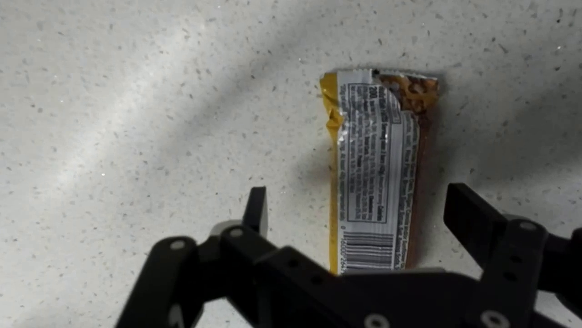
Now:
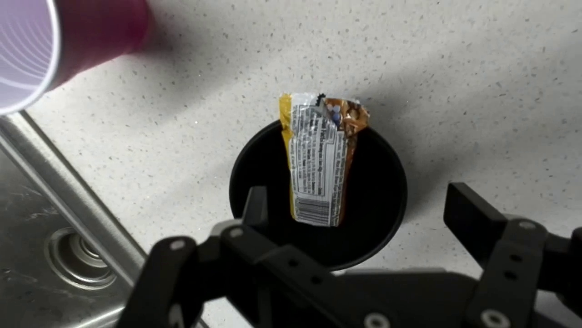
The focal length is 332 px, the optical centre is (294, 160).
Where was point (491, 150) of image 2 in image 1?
out of view
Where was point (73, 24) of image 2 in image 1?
out of view
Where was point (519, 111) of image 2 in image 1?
out of view
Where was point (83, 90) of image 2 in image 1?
out of view
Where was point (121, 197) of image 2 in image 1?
out of view
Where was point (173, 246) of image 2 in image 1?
on the gripper
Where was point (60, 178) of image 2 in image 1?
out of view
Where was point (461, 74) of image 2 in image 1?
out of view
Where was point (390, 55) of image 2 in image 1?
out of view
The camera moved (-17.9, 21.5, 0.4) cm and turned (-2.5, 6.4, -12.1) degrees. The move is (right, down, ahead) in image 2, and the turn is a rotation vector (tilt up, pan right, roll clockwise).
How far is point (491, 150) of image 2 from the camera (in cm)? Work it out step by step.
Same point in image 1: out of view, so can't triangulate
Estimated depth ≈ 26.9 cm
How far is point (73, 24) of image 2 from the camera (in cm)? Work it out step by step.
Same point in image 1: out of view, so can't triangulate
Estimated depth ≈ 15.2 cm
